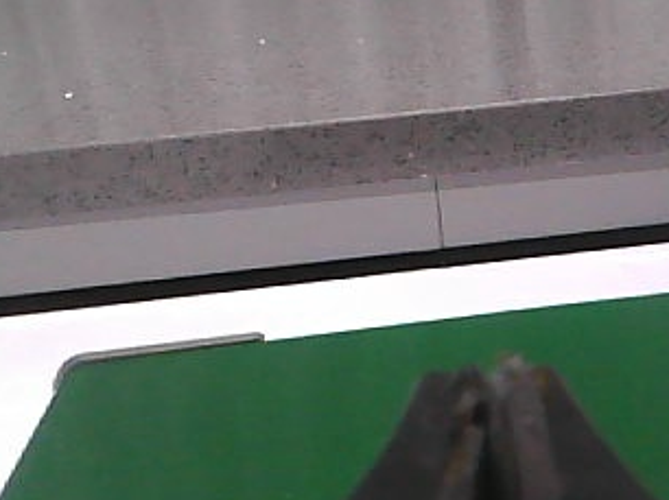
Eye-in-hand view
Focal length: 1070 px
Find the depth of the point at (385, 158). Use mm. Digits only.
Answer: 602
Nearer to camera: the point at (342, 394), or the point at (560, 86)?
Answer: point at (342, 394)
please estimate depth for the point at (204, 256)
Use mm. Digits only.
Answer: 641
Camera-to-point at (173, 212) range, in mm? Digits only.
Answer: 628
